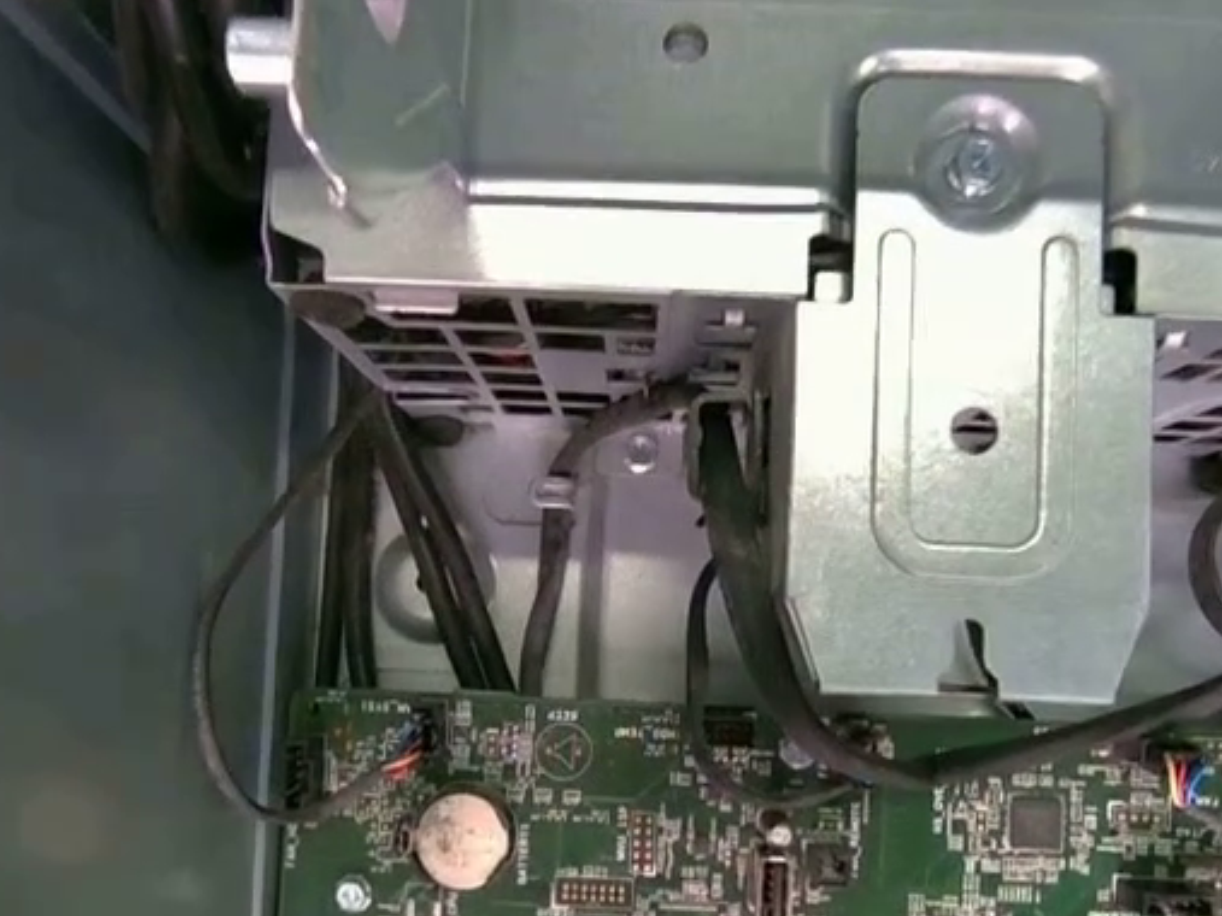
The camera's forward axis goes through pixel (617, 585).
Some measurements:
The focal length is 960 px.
- Along the camera axes (x right, y down, z forward), how far is the metal socket bracket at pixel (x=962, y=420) from the camera in each direction? Give signed values in inches.
= [1.8, -0.9, 5.0]
